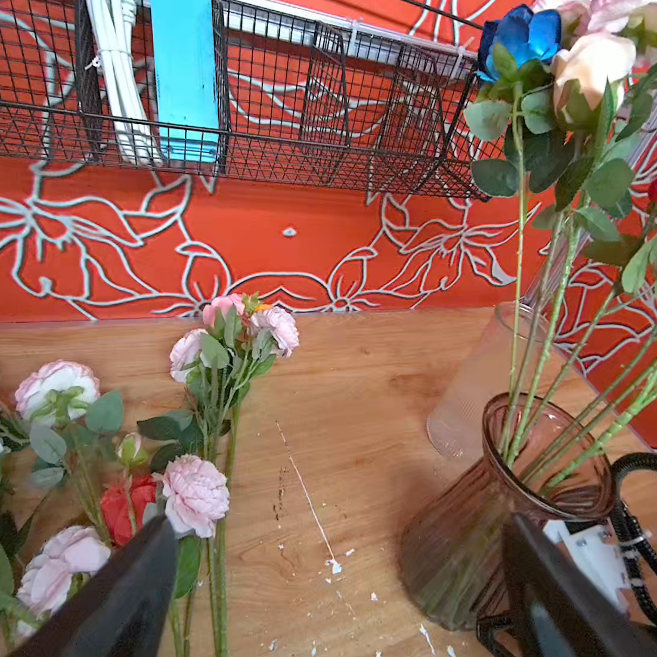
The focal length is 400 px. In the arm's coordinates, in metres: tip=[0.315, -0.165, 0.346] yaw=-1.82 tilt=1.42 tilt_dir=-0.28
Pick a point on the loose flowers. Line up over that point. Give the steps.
Loose flowers: pixel (194, 493)
Going straight down, the gripper lands: below the image
Offset right in the image: about -0.067 m
Offset up in the image: about 0.150 m
Image right, in the arm's axes = (cos(yaw), sin(yaw)) = (cos(-1.82), sin(-1.82)) = (-0.247, -0.969)
Image up, in the arm's axes = (-sin(yaw), cos(yaw)) = (0.969, -0.247)
Move = offset right * image right + offset up * image up = -0.067 * (-0.247, -0.969) + 0.150 * (0.969, -0.247) = (0.162, 0.028) m
New position = tip + move = (0.315, -0.165) + (0.162, 0.028) = (0.477, -0.137) m
Length of the move = sqrt(0.162^2 + 0.028^2) = 0.164 m
Lined up before moving (within 0.02 m)? 0.164 >= 0.02, so no
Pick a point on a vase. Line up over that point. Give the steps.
Vase: pixel (467, 537)
Going straight down, the gripper lands: below the image
Offset right in the image: about 0.169 m
Offset up in the image: about 0.122 m
Image right, in the arm's axes = (cos(yaw), sin(yaw)) = (cos(-1.82), sin(-1.82)) = (-0.247, -0.969)
Image up, in the arm's axes = (-sin(yaw), cos(yaw)) = (0.969, -0.247)
Move = offset right * image right + offset up * image up = 0.169 * (-0.247, -0.969) + 0.122 * (0.969, -0.247) = (0.076, -0.194) m
New position = tip + move = (0.315, -0.165) + (0.076, -0.194) = (0.391, -0.359) m
Length of the move = sqrt(0.076^2 + (-0.194)^2) = 0.208 m
Lined up before moving (within 0.02 m)? 0.208 >= 0.02, so no
